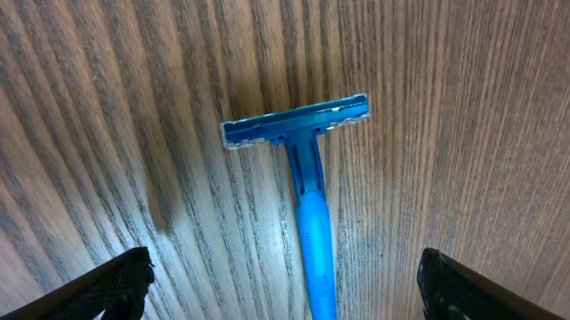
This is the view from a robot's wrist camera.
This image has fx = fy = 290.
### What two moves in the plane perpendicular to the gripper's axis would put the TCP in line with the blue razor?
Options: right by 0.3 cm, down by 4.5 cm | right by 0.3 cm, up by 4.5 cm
right by 0.3 cm, up by 4.5 cm

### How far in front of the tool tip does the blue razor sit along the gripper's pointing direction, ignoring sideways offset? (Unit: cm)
0.5 cm

